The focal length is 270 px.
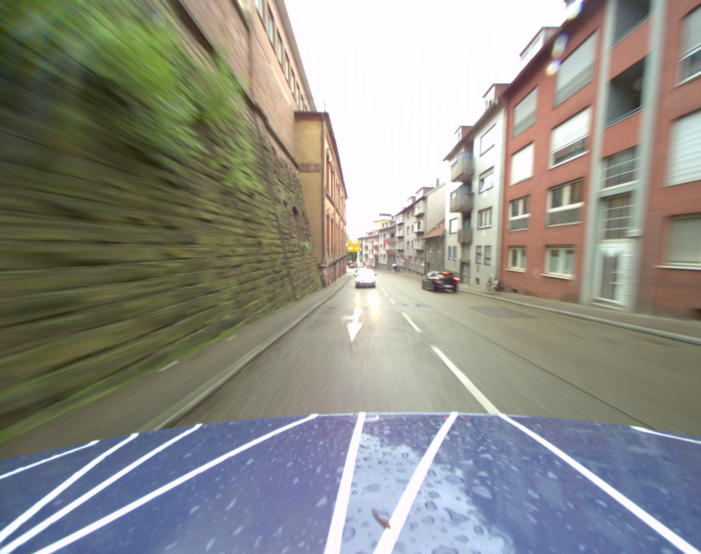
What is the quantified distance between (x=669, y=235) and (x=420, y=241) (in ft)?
112

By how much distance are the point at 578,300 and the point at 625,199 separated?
4.05m

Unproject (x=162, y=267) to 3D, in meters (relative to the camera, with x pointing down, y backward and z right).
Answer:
(-0.16, -4.79, -3.18)

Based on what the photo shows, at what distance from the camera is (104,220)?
12.8ft

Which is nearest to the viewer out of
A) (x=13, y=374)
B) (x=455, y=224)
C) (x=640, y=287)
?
(x=13, y=374)

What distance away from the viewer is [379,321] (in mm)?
8859

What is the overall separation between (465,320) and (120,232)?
8.67 metres

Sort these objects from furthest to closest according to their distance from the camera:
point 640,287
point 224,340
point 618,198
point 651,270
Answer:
1. point 618,198
2. point 640,287
3. point 651,270
4. point 224,340

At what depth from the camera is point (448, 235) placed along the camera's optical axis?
93.9 ft

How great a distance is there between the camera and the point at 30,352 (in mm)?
2831

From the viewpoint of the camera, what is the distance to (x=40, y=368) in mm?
2892

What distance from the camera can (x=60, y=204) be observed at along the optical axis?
3410 mm

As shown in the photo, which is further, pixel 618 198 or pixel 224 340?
pixel 618 198

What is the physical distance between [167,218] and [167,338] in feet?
7.12

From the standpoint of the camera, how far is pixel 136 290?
422 centimetres

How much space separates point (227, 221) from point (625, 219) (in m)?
13.7

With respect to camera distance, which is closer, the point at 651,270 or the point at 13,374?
the point at 13,374

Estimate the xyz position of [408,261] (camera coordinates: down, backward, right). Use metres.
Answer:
(-3.04, -52.29, 11.42)

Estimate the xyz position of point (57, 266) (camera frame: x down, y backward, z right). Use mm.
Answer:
(-116, -3202, -3253)

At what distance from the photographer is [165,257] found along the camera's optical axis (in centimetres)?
492

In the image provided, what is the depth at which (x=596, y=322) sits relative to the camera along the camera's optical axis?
7929 millimetres

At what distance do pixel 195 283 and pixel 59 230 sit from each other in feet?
8.05
